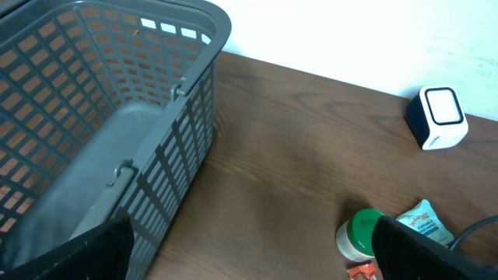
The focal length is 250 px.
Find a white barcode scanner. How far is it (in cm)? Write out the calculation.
Position in the image: (434, 115)
Endpoints: (423, 87), (446, 147)
Apparent span = √((446 − 423)² + (147 − 87)²) = 64 px
Real span ≈ 14.1 cm
Depth = focal length × real span / apparent span = 250 × 14.1 / 64 = 55.1 cm
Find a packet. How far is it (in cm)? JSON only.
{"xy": [421, 220], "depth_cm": 44.2}
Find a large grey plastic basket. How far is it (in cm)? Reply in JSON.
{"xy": [107, 78], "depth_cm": 48.1}
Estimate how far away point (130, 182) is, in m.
0.201
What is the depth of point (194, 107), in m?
0.330
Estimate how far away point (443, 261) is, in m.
0.062
